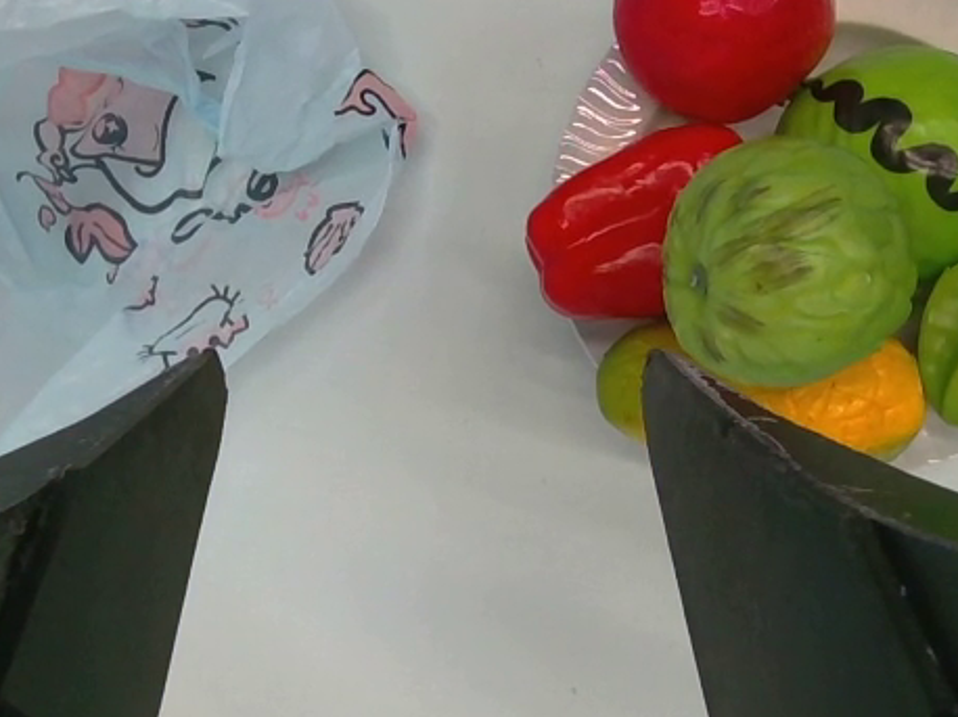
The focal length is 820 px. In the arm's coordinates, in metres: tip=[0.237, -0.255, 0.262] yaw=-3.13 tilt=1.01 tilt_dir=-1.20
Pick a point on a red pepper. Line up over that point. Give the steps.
Red pepper: pixel (597, 228)
Where the gripper would land: (667, 338)
Gap right in the image ≈ -0.020 m
Gap up in the image ≈ 0.039 m
Image right, in the arm's axes = (cos(yaw), sin(yaw)) = (cos(-3.13), sin(-3.13)) = (-1.000, -0.012)
Image up, in the arm's axes = (-sin(yaw), cos(yaw)) = (0.012, -1.000)
Move = gap right × image right + gap up × image up = -0.020 × (-1.000, -0.012) + 0.039 × (0.012, -1.000) = (0.020, -0.039) m
Goal = tip + move = (0.237, -0.255) + (0.020, -0.039) = (0.257, -0.294) m
Length of the move = √(0.020² + (-0.039)²) = 0.044 m
Lined up to begin with (within 0.02 m)? 0.044 ≥ 0.02, so no
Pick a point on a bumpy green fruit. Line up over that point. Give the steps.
Bumpy green fruit: pixel (789, 258)
Where the gripper would land: (667, 338)
Gap right in the image ≈ 0.051 m
Gap up in the image ≈ 0.023 m
Image right, in the arm's axes = (cos(yaw), sin(yaw)) = (cos(-3.13), sin(-3.13)) = (-1.000, -0.012)
Image up, in the arm's axes = (-sin(yaw), cos(yaw)) = (0.012, -1.000)
Move = gap right × image right + gap up × image up = 0.051 × (-1.000, -0.012) + 0.023 × (0.012, -1.000) = (-0.051, -0.024) m
Goal = tip + move = (0.237, -0.255) + (-0.051, -0.024) = (0.186, -0.279) m
Length of the move = √((-0.051)² + (-0.024)²) = 0.056 m
Lined up to begin with (within 0.02 m)? 0.056 ≥ 0.02, so no
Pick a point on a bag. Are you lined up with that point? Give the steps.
Bag: pixel (147, 145)
Where the gripper would land: (667, 338)
Gap right in the image ≈ -0.340 m
Gap up in the image ≈ 0.116 m
Image right, in the arm's axes = (cos(yaw), sin(yaw)) = (cos(-3.13), sin(-3.13)) = (-1.000, -0.012)
Image up, in the arm's axes = (-sin(yaw), cos(yaw)) = (0.012, -1.000)
Move = gap right × image right + gap up × image up = -0.340 × (-1.000, -0.012) + 0.116 × (0.012, -1.000) = (0.341, -0.112) m
Goal = tip + move = (0.237, -0.255) + (0.341, -0.112) = (0.578, -0.367) m
Length of the move = √(0.341² + (-0.112)²) = 0.359 m
Lined up (within 0.02 m)? 0.359 ≥ 0.02, so no
